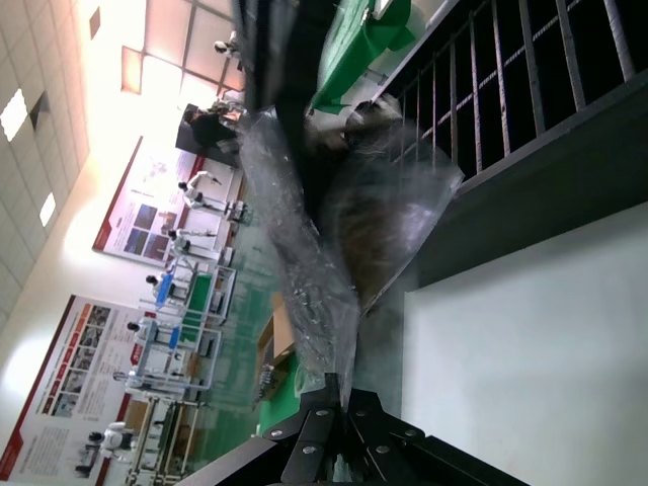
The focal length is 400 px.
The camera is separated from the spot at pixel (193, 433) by 6.03 metres.
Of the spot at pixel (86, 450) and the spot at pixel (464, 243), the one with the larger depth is the spot at pixel (86, 450).
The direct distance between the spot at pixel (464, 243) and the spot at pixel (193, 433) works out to 6.60 metres.
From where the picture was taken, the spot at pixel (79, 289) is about 7.11 metres away.
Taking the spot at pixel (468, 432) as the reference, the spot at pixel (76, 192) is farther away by 7.13 metres.
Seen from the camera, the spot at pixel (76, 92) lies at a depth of 6.80 metres.
